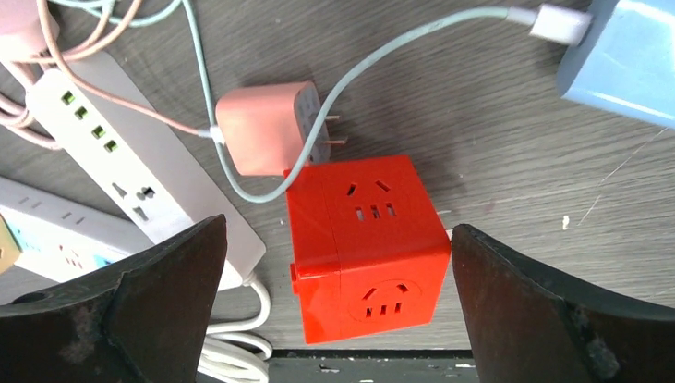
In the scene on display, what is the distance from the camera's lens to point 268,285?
0.987 feet

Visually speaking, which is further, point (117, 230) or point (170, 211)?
point (117, 230)

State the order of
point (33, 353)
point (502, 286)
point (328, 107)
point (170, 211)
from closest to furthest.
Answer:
point (33, 353) < point (502, 286) < point (328, 107) < point (170, 211)

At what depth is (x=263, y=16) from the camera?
0.588 ft

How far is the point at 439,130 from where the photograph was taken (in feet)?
0.600

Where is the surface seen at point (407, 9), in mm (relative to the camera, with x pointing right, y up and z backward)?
(28, 73, -158)

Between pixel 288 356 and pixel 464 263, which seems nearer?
pixel 464 263

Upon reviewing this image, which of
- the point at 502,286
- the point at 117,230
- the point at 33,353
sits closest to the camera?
the point at 33,353

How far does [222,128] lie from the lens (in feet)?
0.621

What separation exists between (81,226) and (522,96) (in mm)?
309

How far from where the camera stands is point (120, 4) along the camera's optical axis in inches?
7.78

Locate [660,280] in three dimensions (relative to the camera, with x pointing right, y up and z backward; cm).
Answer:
(15.7, -4.3, -18.9)

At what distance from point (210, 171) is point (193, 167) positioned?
0.033 feet

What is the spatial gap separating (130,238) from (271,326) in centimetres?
13.0

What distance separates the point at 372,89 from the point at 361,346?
0.207 meters

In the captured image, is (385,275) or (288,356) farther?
(288,356)

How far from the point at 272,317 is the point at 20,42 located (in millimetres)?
241

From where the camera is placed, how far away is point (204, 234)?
0.130 meters

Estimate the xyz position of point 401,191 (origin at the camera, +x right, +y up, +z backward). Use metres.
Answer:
(0.027, 0.000, -0.168)

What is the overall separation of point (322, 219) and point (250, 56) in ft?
0.302

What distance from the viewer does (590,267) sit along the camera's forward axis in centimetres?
19.8

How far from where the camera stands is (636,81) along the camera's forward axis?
12.0cm

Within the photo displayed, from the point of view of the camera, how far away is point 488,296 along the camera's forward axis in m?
0.111
